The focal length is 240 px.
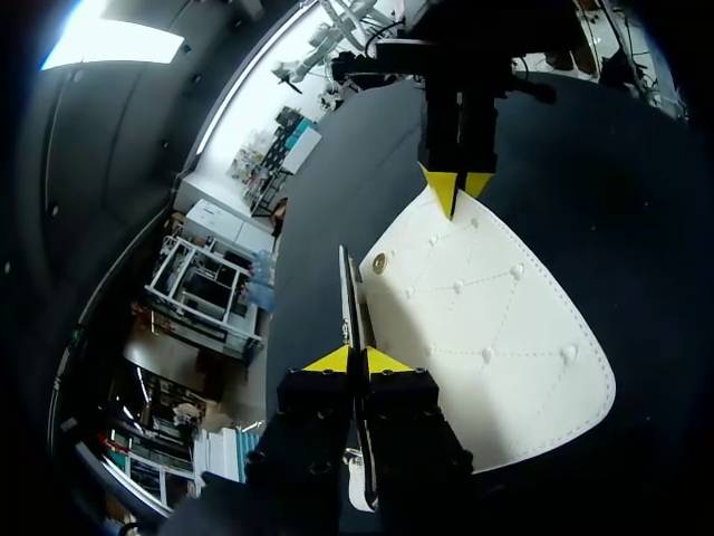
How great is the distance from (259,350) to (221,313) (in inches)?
32.64

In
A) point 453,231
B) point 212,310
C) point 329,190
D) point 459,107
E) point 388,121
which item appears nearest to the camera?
point 459,107

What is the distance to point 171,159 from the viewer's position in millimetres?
3852

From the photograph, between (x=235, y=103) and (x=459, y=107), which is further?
(x=235, y=103)

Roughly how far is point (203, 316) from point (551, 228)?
3527 millimetres

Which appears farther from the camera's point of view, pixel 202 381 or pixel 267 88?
pixel 267 88

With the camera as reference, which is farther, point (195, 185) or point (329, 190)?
point (195, 185)

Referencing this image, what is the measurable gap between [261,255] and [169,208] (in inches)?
129.00

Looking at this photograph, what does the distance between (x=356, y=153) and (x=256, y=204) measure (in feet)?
17.555

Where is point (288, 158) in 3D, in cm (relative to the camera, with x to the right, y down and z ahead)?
(-47.5, -75.1, 147.8)

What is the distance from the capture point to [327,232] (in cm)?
48.7

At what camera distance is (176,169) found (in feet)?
14.052

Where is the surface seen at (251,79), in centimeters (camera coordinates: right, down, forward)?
(-249.6, -442.0, 388.8)

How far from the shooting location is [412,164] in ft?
1.088

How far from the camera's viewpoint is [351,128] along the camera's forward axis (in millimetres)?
779

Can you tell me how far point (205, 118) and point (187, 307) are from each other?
446.0cm

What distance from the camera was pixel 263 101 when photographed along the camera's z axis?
426.9 cm

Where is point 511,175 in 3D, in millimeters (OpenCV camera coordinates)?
(150, -87, 181)

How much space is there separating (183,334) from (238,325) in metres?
0.942

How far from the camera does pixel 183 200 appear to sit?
4628mm

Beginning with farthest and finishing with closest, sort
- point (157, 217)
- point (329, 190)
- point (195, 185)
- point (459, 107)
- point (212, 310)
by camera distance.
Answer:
1. point (195, 185)
2. point (157, 217)
3. point (212, 310)
4. point (329, 190)
5. point (459, 107)

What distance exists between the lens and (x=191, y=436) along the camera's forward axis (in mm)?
2360

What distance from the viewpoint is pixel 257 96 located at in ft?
13.689
